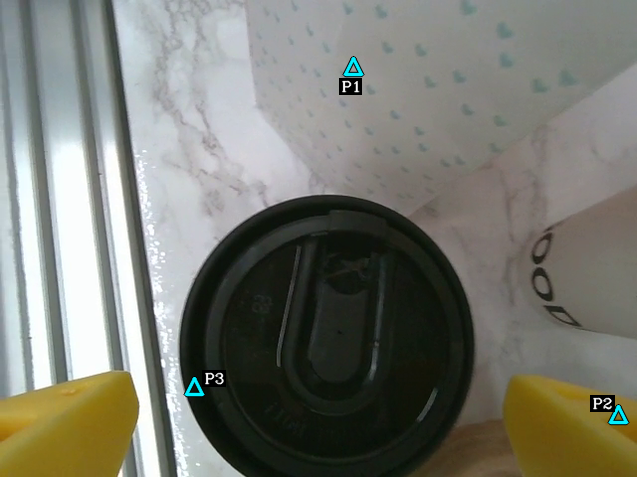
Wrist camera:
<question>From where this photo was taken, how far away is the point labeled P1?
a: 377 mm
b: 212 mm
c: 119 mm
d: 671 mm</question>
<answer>c: 119 mm</answer>
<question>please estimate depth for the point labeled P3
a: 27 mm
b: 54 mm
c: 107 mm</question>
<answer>c: 107 mm</answer>
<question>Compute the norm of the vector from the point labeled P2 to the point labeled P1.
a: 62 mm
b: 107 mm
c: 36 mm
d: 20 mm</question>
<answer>b: 107 mm</answer>
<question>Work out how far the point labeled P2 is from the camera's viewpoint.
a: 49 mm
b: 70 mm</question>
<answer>b: 70 mm</answer>
